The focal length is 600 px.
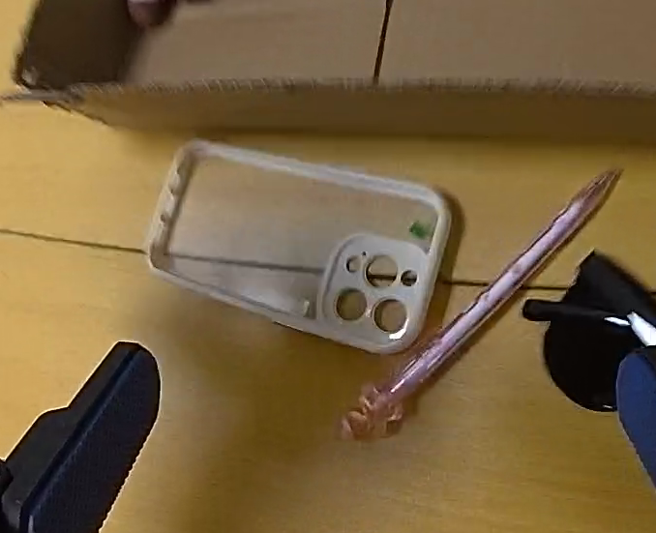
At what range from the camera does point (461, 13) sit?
26.9cm

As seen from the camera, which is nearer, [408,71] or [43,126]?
[408,71]

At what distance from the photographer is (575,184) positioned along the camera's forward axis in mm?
237

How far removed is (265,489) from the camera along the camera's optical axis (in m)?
0.268

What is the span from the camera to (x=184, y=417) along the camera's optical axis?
289 millimetres

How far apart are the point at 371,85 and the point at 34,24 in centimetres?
20.4

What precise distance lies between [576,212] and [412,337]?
0.086m

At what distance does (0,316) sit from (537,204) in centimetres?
33.3

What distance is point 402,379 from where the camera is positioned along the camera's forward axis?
24.2 cm

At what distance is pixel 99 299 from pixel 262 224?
11.1 cm

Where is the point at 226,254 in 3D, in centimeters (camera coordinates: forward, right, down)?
(29.2, -5.0, -0.5)

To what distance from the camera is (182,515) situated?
28.1 centimetres

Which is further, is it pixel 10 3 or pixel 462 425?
pixel 10 3

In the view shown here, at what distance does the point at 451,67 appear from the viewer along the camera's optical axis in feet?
0.874

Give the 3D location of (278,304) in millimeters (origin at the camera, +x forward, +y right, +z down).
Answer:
(277, -23, 18)

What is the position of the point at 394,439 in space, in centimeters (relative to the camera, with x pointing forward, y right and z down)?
(25.2, 2.7, 7.6)

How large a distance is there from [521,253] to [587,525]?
12.2 cm

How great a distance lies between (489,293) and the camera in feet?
0.777

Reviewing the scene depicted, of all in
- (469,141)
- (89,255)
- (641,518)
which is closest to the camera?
(641,518)

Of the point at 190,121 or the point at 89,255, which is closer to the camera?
the point at 190,121

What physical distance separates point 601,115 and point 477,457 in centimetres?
14.9

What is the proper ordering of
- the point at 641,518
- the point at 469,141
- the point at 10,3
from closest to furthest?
the point at 641,518 < the point at 469,141 < the point at 10,3

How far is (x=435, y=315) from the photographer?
252 mm
